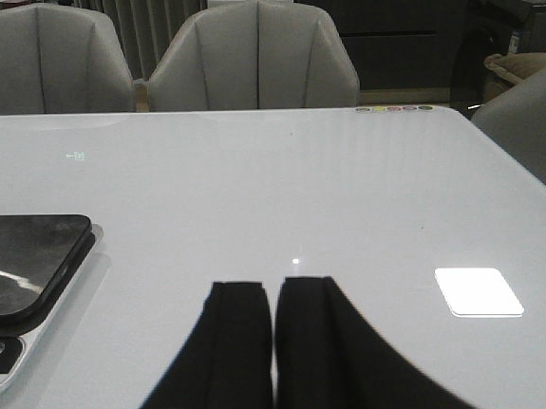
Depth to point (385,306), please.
roughly 38.8 centimetres
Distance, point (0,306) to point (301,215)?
roughly 29.6 centimetres
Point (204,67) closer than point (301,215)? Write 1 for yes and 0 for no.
0
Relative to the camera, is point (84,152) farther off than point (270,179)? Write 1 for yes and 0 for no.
1
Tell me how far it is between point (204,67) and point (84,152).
roughly 48.7 centimetres
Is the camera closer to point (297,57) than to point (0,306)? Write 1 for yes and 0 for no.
0
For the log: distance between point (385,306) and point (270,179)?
roughly 26.0 centimetres
